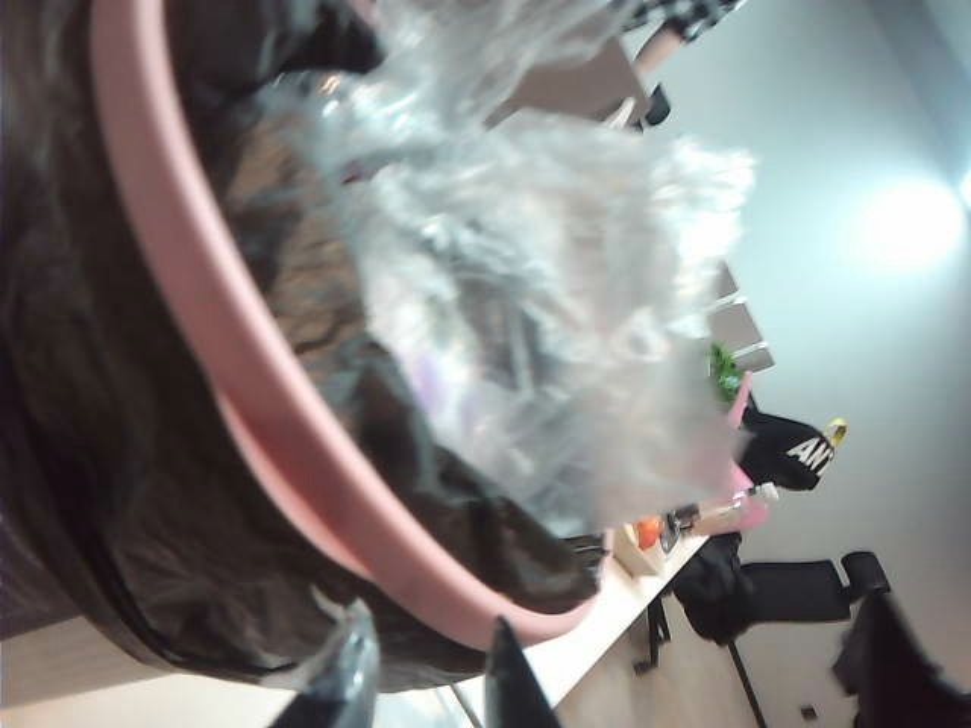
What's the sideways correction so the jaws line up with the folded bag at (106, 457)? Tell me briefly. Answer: 0.077 m to the left, roughly.
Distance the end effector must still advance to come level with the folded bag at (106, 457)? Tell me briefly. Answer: Approx. 0.058 m.
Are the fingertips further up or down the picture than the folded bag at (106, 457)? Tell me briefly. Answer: The fingertips are further down in the picture.
